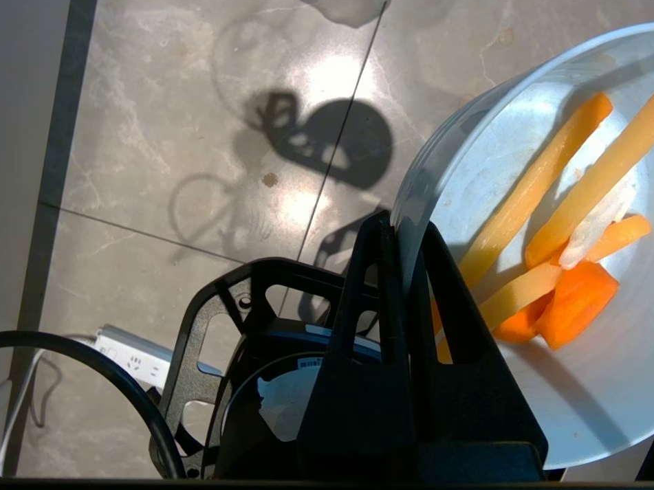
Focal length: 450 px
Is the point at (214, 96) less than 100cm away from where the picture was taken? True or false? -> True.
Please tell me the depth of the point at (47, 434) as seen from the camera. Report lengths in centimeters. -> 83.0cm.
Has the white power strip near (135, 354) got more than 100cm of space between it and the camera? True or false? -> False.
The point at (184, 18) closer than the point at (243, 218)? True or false? -> True.
dist the white power strip near (135, 354) to the point at (47, 434)? Report lengths in centimeters. -> 25.4cm.
What's the distance from my viewpoint to the point at (121, 110)? Report lengths in centimeters. -> 66.0cm.
How much is the distance from the point at (243, 218) to the point at (104, 92)? Report lengths in centimeters. -> 25.8cm.
Guess how far the point at (476, 32) is from the lens. Report lengths in centimeters. -> 64.6cm.
